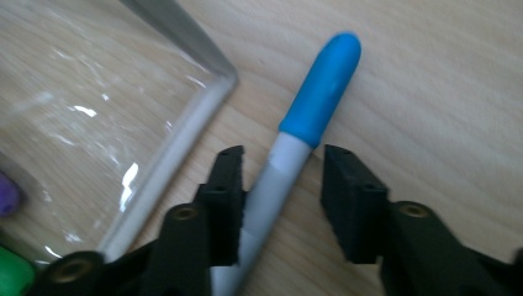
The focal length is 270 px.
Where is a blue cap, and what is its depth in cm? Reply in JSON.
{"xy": [308, 116], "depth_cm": 10.4}
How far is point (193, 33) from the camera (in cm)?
8.7
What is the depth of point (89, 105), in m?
0.132
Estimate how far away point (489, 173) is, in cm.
10.3
